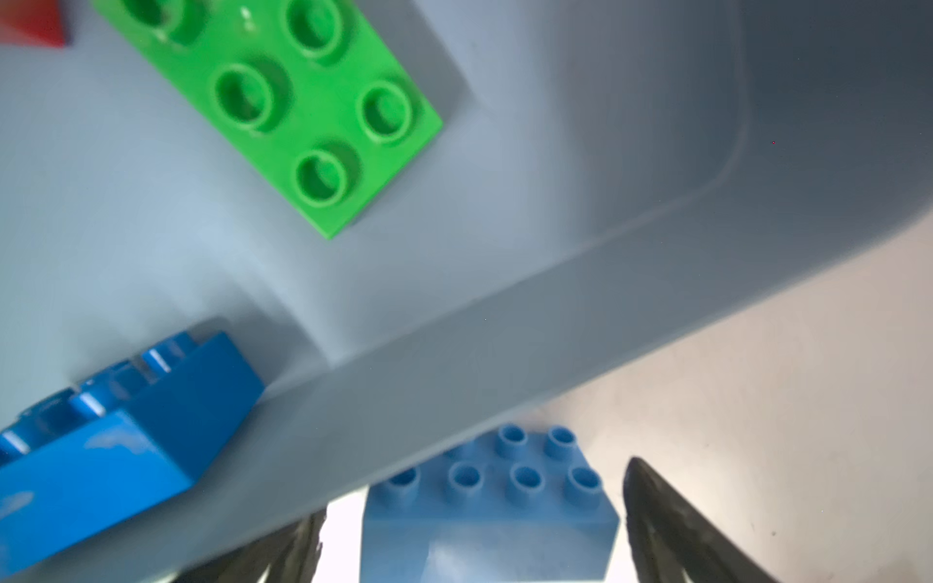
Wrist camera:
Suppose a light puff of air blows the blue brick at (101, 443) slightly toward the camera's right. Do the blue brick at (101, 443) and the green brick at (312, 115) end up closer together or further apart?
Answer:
closer together
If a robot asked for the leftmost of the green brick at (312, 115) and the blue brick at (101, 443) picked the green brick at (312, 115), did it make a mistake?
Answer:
yes
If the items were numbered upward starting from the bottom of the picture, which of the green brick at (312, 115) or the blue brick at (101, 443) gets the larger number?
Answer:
the green brick
